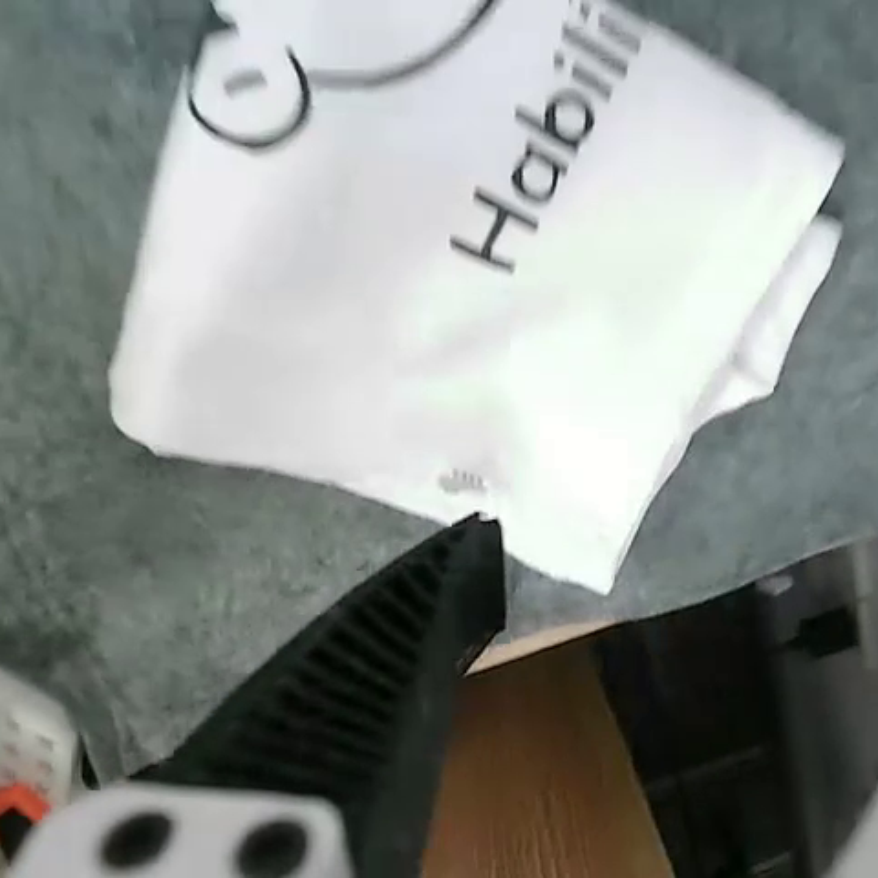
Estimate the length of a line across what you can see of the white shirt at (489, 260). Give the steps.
True size ≈ 17.7 cm
Opposite edges: (160, 157), (785, 353)
Size in the image = √((785 - 160)² + (353 - 157)²) = 655 px
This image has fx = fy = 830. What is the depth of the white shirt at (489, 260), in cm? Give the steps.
Distance from the camera = focal length × true size / size in the image = 830 × 17.7 / 655 = 22.4 cm
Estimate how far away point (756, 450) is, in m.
0.282
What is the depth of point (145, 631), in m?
0.265
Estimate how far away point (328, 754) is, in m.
0.086
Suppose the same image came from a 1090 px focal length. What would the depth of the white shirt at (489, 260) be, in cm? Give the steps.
Distance from the camera = focal length × true size / size in the image = 1090 × 17.7 / 655 = 29.5 cm
